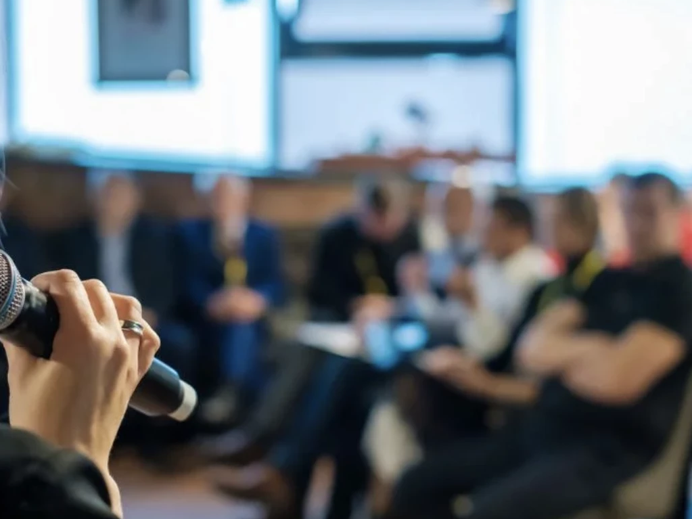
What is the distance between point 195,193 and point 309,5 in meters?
2.87

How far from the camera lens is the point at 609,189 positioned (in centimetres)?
607

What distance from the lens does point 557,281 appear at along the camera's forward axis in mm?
3956

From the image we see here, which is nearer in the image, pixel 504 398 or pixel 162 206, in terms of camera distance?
pixel 504 398

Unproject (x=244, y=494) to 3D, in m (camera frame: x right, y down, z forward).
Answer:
(-0.38, 0.88, 5.04)

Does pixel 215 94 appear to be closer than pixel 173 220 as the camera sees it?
No

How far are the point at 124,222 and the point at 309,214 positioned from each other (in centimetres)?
131

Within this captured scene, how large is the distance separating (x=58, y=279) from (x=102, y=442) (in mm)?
111

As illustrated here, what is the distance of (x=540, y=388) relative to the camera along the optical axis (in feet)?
12.1

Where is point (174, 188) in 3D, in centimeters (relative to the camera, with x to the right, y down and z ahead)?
(-90, -37, 703)

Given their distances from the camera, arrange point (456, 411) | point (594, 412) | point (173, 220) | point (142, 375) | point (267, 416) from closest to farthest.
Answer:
point (142, 375)
point (594, 412)
point (456, 411)
point (267, 416)
point (173, 220)

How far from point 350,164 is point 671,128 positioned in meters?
3.18

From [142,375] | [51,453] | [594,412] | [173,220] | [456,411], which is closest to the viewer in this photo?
[51,453]

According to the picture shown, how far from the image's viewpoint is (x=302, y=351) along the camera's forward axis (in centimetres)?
538

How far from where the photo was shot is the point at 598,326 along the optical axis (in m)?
3.54

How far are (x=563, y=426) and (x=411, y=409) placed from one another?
0.77 metres

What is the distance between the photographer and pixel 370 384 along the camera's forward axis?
5.08 meters

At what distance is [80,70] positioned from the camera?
9088mm

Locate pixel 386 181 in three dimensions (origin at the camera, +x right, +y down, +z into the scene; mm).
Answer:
(184, -357, 6105)

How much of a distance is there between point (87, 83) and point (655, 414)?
6406mm

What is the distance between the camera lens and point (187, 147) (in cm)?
924

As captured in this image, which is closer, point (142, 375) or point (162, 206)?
point (142, 375)

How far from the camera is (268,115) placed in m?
9.34
